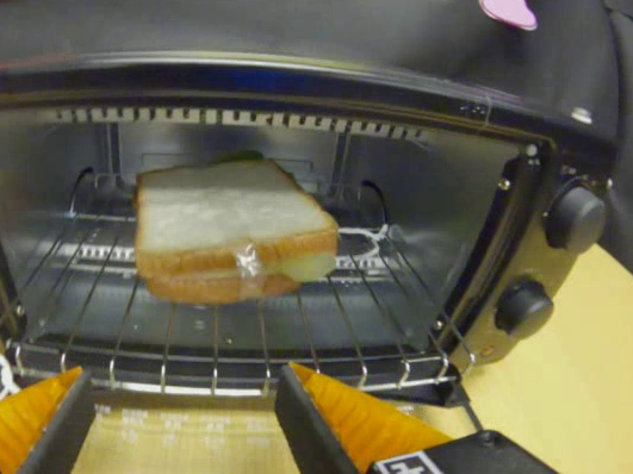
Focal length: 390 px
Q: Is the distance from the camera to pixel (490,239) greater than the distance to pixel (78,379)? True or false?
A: True
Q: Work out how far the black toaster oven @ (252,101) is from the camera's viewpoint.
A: Looks like 12.0 centimeters.
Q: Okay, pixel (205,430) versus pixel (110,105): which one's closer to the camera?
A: That would be pixel (110,105).
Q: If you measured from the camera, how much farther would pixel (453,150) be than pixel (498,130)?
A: Close to 7.2 centimeters.
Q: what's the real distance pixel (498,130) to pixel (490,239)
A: It comes to 6.5 centimeters.
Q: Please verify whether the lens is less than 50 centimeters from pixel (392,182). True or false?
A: True
